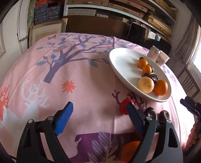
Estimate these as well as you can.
Question: Need the farther of the spot at pixel <102, 25> and the spot at pixel <70, 123> from the camera.
Answer: The spot at pixel <102, 25>

Question: how far the spot at pixel <70, 123> from the tomato located at <123, 106>
Roughly is fine. Don't use digits.
Answer: Ten centimetres

Question: The tomato located at <123, 106> is it farther from camera than the spot at pixel <145, 137>? (yes/no)
Answer: Yes

